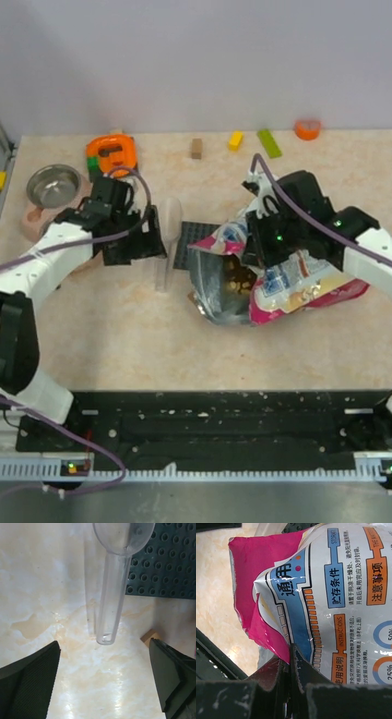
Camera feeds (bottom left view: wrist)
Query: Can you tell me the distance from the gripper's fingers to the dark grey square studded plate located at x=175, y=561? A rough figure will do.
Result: around 150 mm
